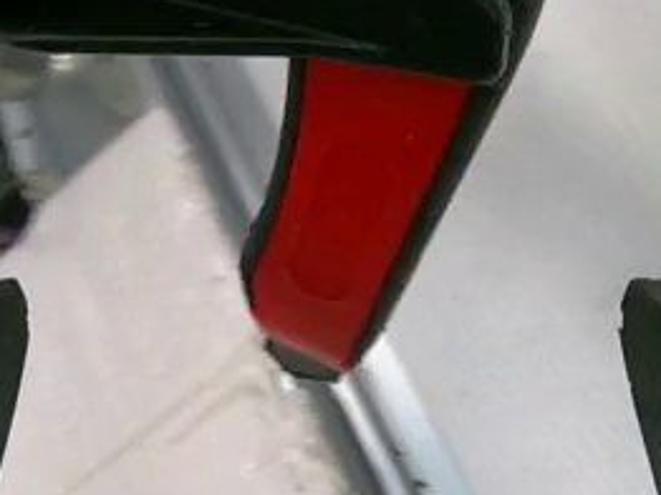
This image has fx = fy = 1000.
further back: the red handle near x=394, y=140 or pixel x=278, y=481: Pixel x=278, y=481.
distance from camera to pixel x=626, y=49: 35 centimeters.
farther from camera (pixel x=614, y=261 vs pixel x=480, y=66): Pixel x=614, y=261.
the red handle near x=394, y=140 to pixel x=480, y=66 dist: 2 centimeters.
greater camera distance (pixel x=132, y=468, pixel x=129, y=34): Pixel x=132, y=468.
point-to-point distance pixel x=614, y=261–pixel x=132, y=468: 22 centimeters.
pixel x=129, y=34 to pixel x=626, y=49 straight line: 25 centimeters.
